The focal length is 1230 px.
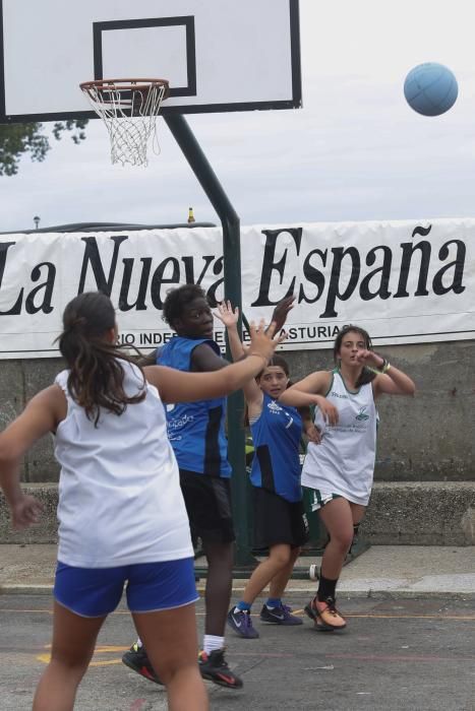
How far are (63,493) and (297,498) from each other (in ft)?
11.7

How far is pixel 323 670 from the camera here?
6.38 metres

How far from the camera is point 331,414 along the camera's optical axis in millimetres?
6941

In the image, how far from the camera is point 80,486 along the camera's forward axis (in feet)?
13.6

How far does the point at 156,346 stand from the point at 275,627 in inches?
167

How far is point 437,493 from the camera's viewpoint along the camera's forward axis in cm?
1006

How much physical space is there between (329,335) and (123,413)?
22.8ft

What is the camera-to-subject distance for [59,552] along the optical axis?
4.21m

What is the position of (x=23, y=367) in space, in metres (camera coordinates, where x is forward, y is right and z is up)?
(11.51, -2.00, -0.11)

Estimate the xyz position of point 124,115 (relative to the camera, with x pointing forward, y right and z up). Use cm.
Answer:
(875, -80, 171)

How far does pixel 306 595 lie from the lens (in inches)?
340

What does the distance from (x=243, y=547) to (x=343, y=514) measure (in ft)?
6.94

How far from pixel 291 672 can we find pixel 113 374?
2746 millimetres

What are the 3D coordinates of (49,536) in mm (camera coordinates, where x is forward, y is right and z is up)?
(10805, -1656, -1598)

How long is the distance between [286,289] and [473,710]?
6.06 m

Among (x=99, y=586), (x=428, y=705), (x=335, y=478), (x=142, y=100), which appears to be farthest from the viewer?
(x=142, y=100)

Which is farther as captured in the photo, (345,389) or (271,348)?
(345,389)

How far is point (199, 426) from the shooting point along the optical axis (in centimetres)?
623

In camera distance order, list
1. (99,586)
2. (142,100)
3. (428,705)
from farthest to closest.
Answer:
1. (142,100)
2. (428,705)
3. (99,586)

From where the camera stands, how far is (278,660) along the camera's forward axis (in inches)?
262

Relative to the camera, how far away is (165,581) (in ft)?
13.4

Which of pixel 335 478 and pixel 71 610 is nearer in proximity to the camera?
pixel 71 610

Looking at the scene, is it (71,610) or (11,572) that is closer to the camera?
(71,610)
